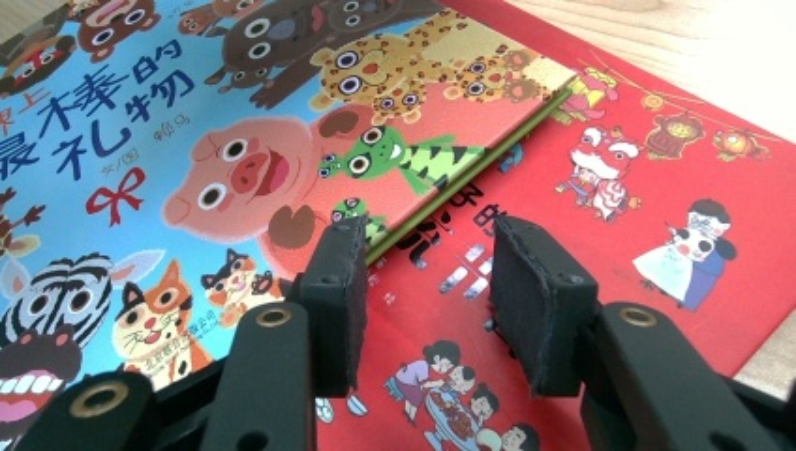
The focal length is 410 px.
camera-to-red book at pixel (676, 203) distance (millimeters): 112
